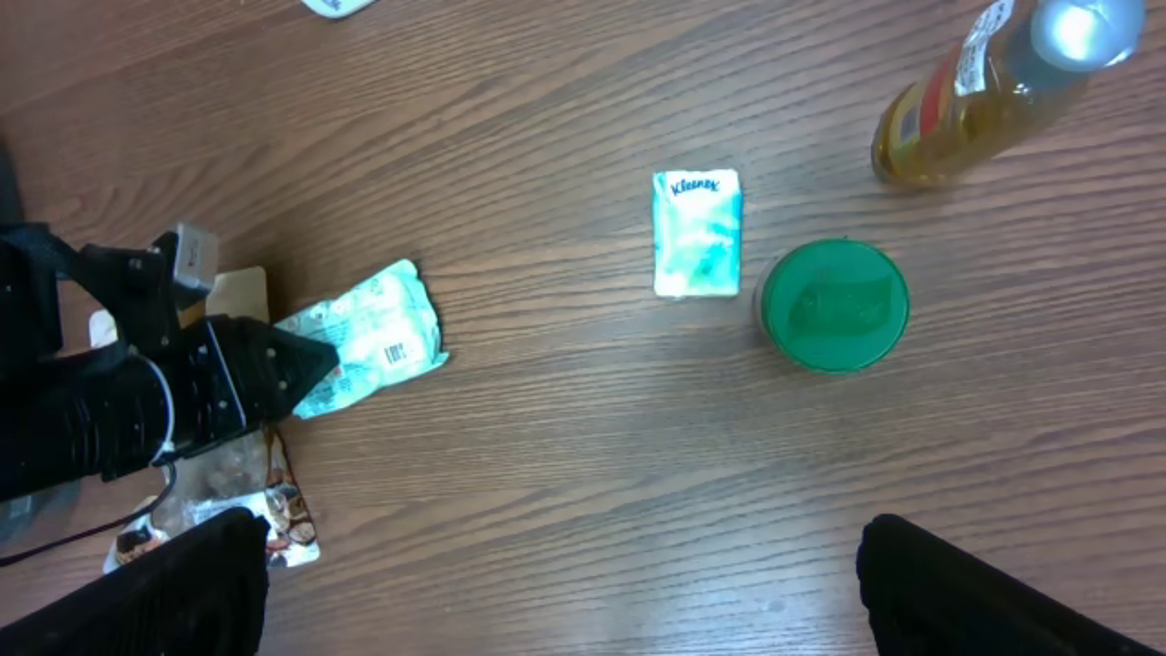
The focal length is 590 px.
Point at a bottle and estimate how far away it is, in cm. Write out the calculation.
Location: (964, 101)
Edge pixels: (966, 36), (1043, 128)
Apparent span = sqrt((1043 - 966)^2 + (128 - 36)^2) = 120 px
Actual span: about 4.8 cm
Distance = focal length * actual span / apparent span = 590 * 4.8 / 120 = 23.6 cm
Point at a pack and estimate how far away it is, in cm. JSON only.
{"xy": [374, 338], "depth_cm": 40.8}
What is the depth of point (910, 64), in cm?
34.3
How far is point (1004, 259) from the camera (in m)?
0.339
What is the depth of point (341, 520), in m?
0.448
